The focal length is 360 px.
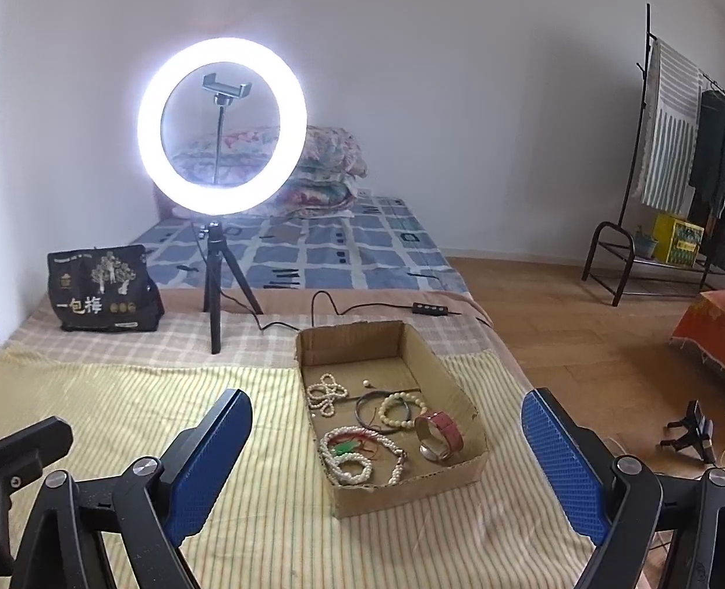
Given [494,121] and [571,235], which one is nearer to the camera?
[494,121]

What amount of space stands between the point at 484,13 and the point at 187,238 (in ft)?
5.516

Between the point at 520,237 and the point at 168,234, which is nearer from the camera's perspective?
the point at 168,234

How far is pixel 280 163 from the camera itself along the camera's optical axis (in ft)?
1.519

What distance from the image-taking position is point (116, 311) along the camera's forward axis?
52.9 cm

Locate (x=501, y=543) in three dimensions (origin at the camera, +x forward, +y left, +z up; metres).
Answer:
(0.276, -0.135, -0.251)

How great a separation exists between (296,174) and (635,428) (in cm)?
139.4

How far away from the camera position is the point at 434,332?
62.2 centimetres

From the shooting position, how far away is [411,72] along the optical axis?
4.764ft

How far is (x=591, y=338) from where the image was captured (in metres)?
1.235

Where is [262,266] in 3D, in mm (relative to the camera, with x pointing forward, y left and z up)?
(875, 251, 69)

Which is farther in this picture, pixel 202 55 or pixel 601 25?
pixel 601 25

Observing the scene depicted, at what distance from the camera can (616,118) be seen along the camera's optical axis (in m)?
1.533

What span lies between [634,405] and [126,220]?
5.779 feet

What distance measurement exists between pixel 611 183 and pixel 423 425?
7.020ft

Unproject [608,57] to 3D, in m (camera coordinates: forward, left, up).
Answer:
(1.351, -1.382, 1.373)

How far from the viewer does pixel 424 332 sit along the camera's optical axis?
62.8 cm

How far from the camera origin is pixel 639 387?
3.124 feet

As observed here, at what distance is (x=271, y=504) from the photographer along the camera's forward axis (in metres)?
0.312

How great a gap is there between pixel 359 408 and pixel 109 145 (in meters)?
1.001

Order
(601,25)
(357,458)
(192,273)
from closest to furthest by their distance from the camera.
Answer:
(357,458), (192,273), (601,25)

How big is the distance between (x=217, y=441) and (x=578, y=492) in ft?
0.310

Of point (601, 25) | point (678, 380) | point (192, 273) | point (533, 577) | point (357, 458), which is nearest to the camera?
point (533, 577)
